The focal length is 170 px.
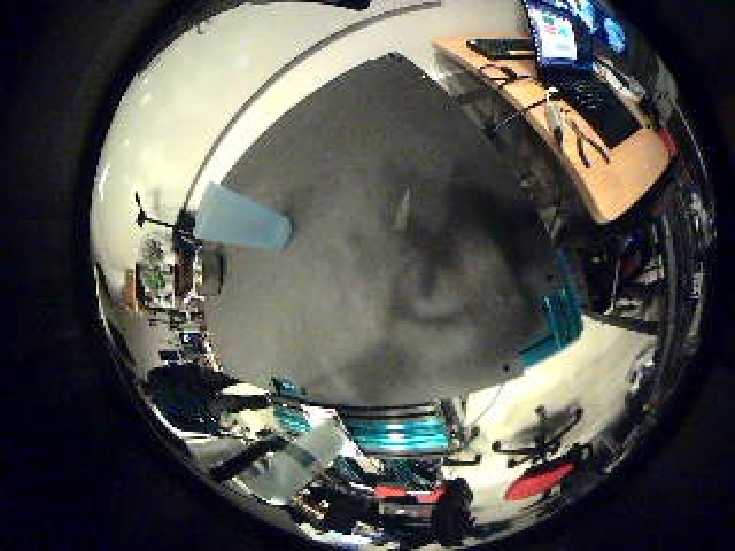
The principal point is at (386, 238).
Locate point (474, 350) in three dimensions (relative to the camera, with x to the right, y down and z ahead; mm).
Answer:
(93, 147, 187)

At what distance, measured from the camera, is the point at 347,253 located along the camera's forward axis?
27.0cm

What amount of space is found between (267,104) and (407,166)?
0.662 meters

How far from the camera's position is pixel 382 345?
221 millimetres

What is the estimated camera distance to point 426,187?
0.843 feet

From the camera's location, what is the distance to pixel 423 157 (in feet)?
0.887

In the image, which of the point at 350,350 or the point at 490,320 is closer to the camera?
the point at 490,320

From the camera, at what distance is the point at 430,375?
0.193 metres

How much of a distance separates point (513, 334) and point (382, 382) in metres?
0.196

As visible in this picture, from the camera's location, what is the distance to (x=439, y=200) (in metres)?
0.246

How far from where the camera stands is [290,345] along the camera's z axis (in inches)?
10.38

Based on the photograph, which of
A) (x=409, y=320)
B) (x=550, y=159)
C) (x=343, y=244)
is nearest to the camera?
(x=409, y=320)

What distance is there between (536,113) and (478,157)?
18.7 centimetres

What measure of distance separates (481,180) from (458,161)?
0.047 metres

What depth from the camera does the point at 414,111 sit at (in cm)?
30.1

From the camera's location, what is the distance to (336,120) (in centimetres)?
36.7

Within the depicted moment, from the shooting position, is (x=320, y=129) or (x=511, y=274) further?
(x=320, y=129)

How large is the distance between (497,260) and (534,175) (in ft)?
2.633

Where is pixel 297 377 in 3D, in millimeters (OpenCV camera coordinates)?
(-205, 280, 244)

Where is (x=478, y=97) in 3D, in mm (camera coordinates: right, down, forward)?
(385, -690, 669)

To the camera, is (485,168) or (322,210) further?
(322,210)

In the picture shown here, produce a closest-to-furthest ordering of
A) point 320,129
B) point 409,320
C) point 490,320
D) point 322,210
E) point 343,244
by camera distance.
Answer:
point 490,320 → point 409,320 → point 343,244 → point 322,210 → point 320,129

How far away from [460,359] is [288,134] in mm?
691
